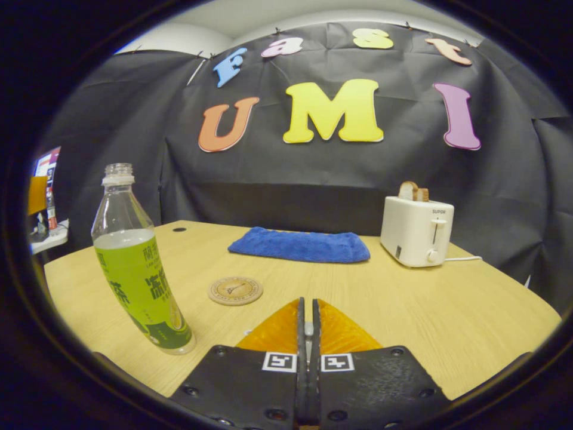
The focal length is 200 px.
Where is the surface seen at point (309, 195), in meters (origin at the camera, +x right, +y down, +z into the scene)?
(0.076, -0.074, 0.631)

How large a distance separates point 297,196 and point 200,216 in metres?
0.494

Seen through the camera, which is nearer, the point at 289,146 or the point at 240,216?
the point at 289,146

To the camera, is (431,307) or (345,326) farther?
(431,307)

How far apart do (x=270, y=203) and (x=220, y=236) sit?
22.3 centimetres

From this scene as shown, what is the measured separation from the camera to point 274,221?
0.693 m

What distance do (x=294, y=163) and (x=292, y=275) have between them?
44.4 centimetres

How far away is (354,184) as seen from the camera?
0.574m

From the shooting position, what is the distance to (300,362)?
6.3 cm

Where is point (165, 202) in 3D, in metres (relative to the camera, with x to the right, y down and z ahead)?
(-0.678, -0.080, 0.901)

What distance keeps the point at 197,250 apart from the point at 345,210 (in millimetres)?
473

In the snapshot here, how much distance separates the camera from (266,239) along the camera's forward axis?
1.722ft

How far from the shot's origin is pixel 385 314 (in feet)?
0.673

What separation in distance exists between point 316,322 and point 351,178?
1.814ft

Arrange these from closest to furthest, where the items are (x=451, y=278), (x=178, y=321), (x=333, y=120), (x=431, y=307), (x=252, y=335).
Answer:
(x=252, y=335)
(x=178, y=321)
(x=431, y=307)
(x=451, y=278)
(x=333, y=120)

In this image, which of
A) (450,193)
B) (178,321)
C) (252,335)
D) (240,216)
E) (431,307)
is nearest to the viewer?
(252,335)

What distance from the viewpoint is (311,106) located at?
60.4 centimetres

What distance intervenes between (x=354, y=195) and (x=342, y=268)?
304 millimetres

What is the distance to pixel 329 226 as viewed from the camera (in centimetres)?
63.0

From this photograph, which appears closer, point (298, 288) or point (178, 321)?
point (178, 321)

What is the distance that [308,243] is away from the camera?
494 mm

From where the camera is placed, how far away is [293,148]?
2.106 feet

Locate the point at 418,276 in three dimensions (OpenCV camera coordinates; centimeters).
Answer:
(26.4, 14.4, 29.9)
